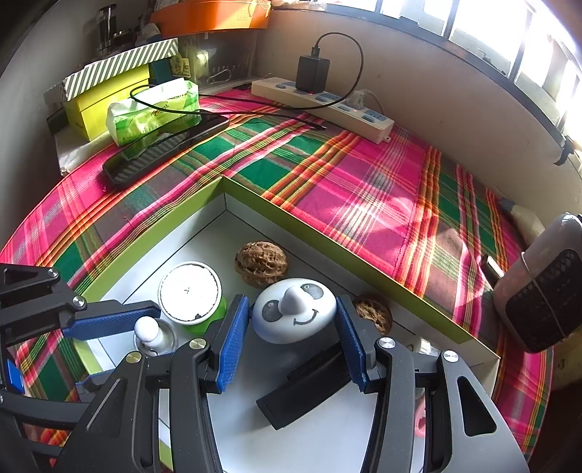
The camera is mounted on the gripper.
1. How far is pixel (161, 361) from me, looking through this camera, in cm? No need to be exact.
7 centimeters.
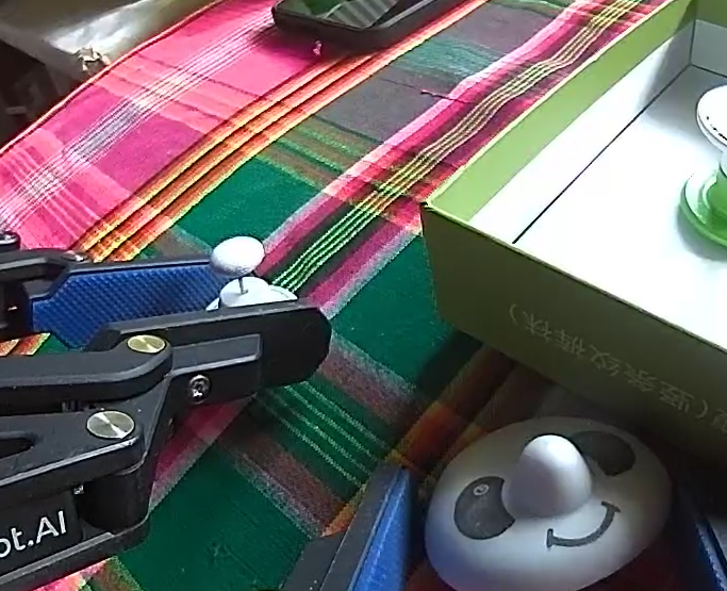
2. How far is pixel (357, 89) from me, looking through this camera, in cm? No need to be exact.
24 centimeters.
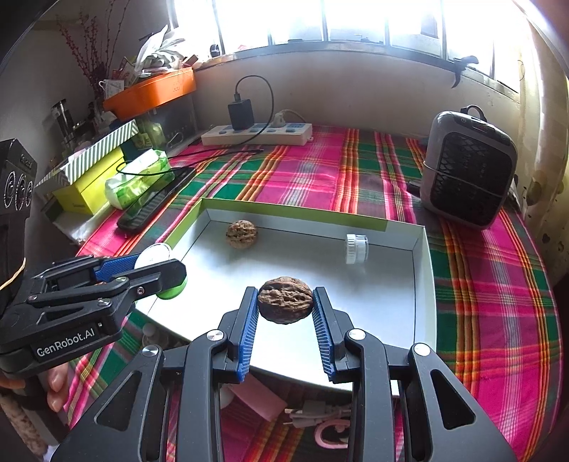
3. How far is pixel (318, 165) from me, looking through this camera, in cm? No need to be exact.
33 centimeters.
